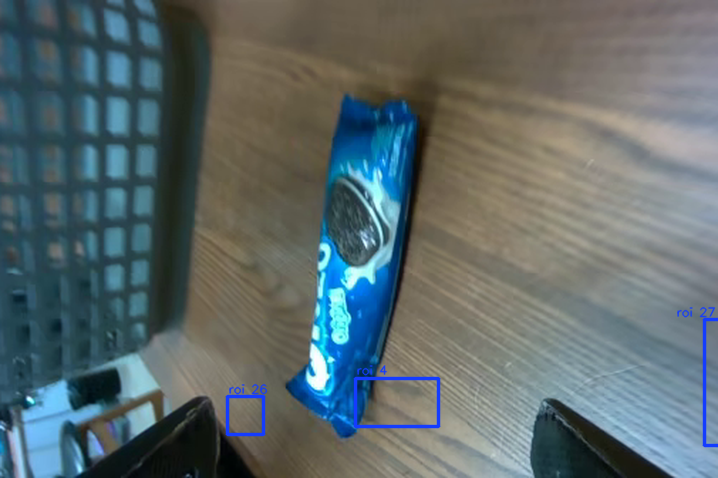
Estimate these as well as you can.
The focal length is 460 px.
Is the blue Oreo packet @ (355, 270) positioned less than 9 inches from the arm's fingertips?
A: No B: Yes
B
